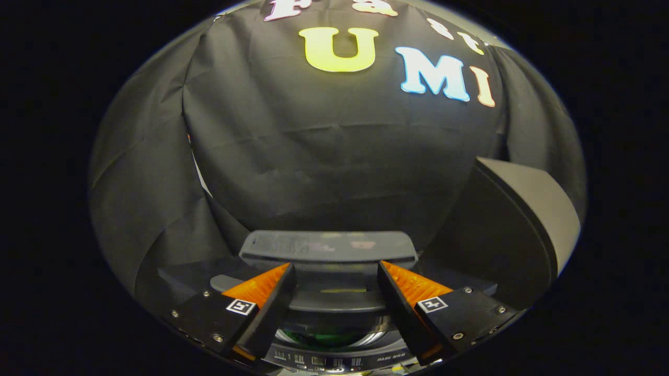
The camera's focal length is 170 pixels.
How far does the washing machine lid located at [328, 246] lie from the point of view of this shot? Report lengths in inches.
13.0 in
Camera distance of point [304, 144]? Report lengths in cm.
59.4 cm
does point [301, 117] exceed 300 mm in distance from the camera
Yes
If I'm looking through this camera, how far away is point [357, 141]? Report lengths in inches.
24.5 in
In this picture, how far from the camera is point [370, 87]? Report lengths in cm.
51.0 cm
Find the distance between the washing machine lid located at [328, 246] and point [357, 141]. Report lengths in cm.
46.6 cm
